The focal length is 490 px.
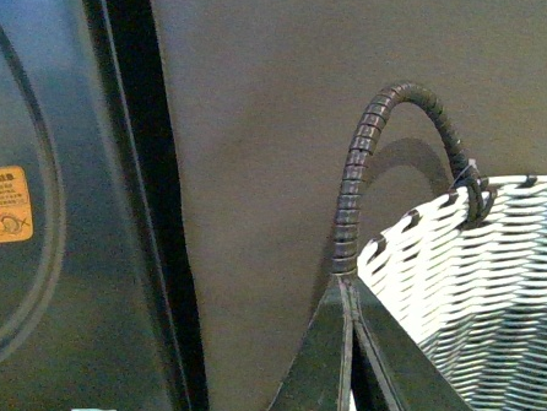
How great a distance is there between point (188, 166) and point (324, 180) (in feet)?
0.317

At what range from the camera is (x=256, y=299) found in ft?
1.354

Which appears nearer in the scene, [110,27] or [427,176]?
[110,27]

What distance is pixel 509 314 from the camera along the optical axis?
389 millimetres

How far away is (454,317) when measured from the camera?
36.8 cm

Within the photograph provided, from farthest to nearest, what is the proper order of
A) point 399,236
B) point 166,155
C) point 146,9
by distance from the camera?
1. point 166,155
2. point 146,9
3. point 399,236

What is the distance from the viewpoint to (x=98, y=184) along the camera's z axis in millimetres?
332

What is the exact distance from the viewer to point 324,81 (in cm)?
30.4

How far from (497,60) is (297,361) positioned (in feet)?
0.915

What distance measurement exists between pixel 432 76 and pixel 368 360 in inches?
10.22

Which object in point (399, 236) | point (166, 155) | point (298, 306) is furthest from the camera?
point (298, 306)

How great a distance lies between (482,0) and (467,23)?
0.015 metres

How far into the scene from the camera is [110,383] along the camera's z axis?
0.444 metres

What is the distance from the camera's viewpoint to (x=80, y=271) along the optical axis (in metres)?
0.374

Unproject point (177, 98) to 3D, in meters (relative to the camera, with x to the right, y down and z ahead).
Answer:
(-0.063, -0.070, 0.318)

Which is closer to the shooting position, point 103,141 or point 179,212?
point 103,141

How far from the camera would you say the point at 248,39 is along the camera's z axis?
29.2 centimetres

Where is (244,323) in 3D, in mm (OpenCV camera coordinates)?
(-25, 101, 429)

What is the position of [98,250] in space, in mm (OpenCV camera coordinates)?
(-127, 33, 362)

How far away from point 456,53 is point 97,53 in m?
0.216

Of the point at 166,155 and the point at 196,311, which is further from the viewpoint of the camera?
the point at 196,311

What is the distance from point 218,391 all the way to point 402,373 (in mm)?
447

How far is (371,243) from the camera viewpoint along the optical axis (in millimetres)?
260
